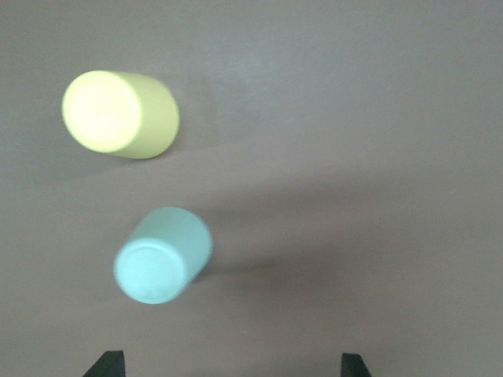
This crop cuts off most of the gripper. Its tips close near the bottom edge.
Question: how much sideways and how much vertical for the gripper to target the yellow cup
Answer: 8.7 centimeters to the left and 12.9 centimeters up

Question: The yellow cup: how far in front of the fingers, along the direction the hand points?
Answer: around 11.1 centimeters

